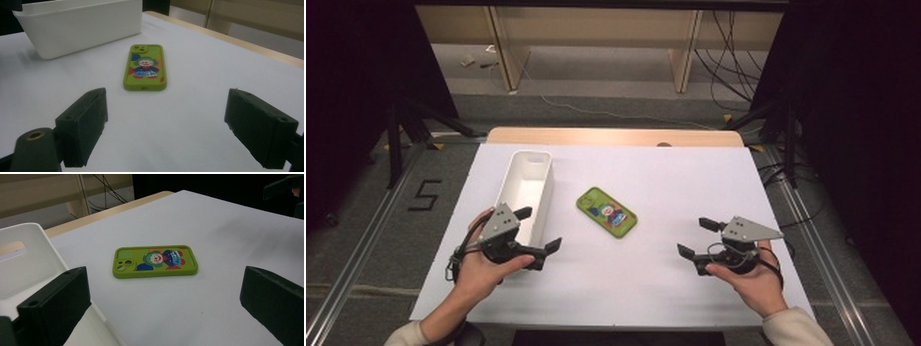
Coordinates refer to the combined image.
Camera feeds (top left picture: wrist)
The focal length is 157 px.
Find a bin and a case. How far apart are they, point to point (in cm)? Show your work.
Bin: at (82, 25), depth ≈ 34.1 cm
Case: at (146, 67), depth ≈ 30.1 cm
Gap across the image ≈ 17.1 cm
Depth gap = 34.1 - 30.1 = 4.0 cm
Straight-line distance = √(gap across the image² + depth gap²) = √(17.1² + 4.0²) = 17.6 cm
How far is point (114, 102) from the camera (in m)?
0.25
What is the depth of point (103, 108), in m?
0.09
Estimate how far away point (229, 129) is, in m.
0.21
